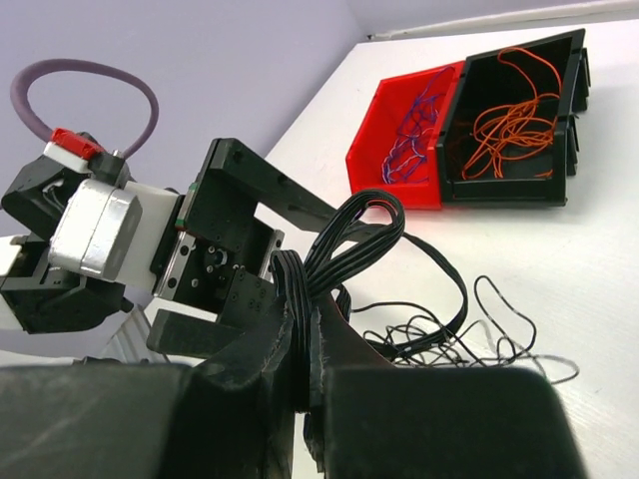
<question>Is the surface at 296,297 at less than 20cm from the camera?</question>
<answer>Yes.</answer>
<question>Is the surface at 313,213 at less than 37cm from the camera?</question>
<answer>Yes.</answer>
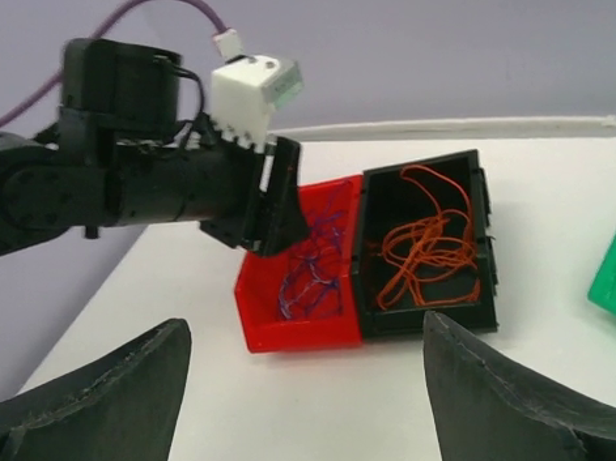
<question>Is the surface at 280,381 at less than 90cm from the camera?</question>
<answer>Yes.</answer>
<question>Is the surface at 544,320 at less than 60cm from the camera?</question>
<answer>Yes.</answer>
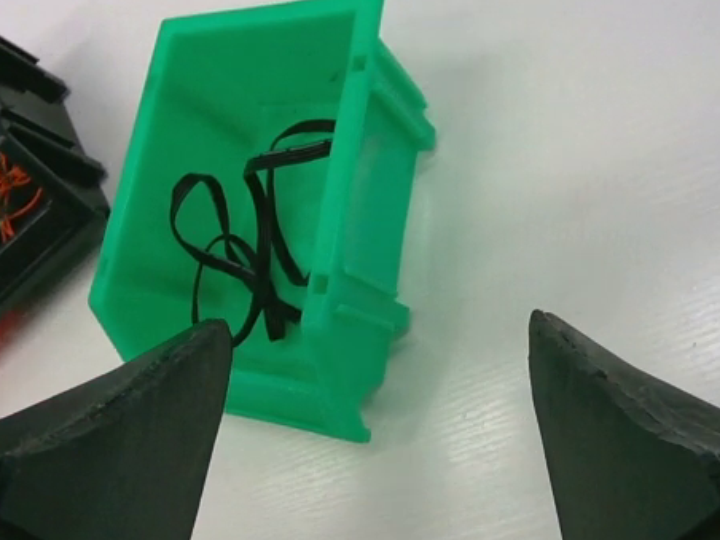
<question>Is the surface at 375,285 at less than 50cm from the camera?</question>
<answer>Yes.</answer>
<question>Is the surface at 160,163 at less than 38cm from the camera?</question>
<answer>Yes.</answer>
